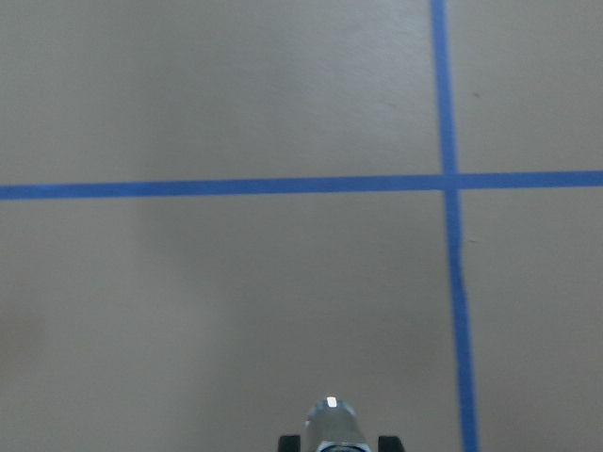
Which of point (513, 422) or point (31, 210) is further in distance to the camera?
point (31, 210)

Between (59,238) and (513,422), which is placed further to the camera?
(59,238)

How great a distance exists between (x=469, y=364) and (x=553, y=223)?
3.93 inches

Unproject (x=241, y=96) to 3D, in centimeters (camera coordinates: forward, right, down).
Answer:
(28.1, -3.9, -8.3)

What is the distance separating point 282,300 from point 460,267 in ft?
0.36

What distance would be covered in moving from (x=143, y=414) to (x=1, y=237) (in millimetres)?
147

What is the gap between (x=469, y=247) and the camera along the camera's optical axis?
26.5 centimetres

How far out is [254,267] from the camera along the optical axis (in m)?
0.27

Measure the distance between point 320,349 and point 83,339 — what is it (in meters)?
0.15

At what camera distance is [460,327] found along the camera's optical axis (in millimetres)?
260

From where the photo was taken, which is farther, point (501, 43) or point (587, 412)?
point (501, 43)

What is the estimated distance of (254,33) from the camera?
0.28 meters

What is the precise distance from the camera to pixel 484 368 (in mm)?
258

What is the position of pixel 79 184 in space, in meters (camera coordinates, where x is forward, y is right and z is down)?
(0.279, -0.143, -0.026)

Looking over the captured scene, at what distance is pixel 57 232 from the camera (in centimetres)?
27.9

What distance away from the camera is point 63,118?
0.29 metres

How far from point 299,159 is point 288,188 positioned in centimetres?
2.0

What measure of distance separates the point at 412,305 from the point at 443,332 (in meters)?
0.02

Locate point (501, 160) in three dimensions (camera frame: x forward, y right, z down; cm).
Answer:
(26.9, 12.4, -4.0)

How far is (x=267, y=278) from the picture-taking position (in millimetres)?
269

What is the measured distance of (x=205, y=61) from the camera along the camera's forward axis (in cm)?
28.4
